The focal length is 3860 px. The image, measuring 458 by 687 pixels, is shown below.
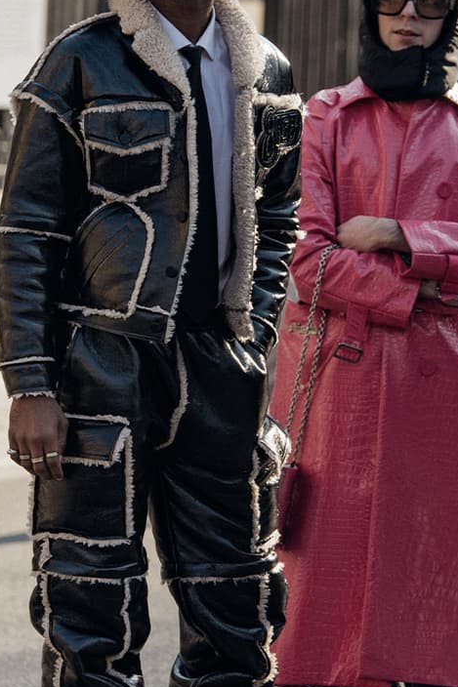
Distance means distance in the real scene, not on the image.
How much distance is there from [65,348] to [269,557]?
26.3 inches

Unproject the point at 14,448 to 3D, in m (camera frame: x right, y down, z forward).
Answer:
(-0.43, 0.21, 7.66)

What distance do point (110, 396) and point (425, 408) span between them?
1.55 metres

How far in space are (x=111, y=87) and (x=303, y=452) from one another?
1750mm

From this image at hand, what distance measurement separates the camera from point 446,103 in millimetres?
9116

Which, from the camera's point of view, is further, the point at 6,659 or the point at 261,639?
the point at 6,659

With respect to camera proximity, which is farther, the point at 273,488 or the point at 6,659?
the point at 6,659

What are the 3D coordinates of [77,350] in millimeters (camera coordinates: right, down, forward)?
(-301, 15, 7690)

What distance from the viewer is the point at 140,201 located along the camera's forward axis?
769 centimetres

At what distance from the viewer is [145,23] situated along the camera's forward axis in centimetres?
770

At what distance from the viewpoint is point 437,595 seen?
29.5 ft

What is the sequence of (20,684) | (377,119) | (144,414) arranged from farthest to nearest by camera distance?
(20,684)
(377,119)
(144,414)

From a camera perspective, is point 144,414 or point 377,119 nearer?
point 144,414

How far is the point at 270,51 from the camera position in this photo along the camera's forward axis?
321 inches

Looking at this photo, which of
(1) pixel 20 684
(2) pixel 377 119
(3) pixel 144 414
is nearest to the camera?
(3) pixel 144 414

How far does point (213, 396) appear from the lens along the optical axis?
7.81m

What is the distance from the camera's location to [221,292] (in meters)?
7.96

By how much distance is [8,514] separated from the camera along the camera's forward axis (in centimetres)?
1553

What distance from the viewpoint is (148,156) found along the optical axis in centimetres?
764

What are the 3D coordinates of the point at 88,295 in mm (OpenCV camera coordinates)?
(-281, -97, 7723)

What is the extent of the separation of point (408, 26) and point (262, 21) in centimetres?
1844

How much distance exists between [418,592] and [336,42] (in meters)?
19.8

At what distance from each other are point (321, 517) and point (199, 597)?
1.19 m
